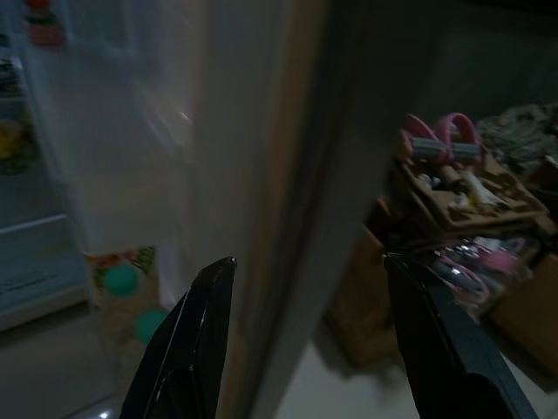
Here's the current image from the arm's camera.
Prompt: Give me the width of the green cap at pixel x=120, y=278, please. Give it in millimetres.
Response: 26

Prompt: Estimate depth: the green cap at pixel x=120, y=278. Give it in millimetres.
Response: 288

